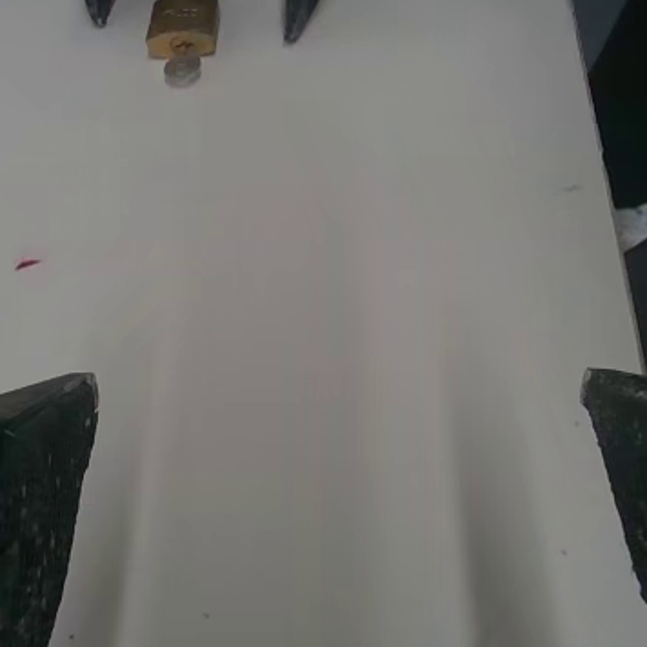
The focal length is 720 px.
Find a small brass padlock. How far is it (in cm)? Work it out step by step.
Location: (186, 17)
Edge pixels: (149, 21), (217, 37)
Apparent span = √((217 - 149)² + (37 - 21)²) = 70 px
Actual span ≈ 2.4 cm
Distance = focal length × actual span / apparent span = 720 × 2.4 / 70 = 24.7 cm
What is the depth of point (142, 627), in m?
0.149
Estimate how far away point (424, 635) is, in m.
0.145
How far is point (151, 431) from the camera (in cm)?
17.3
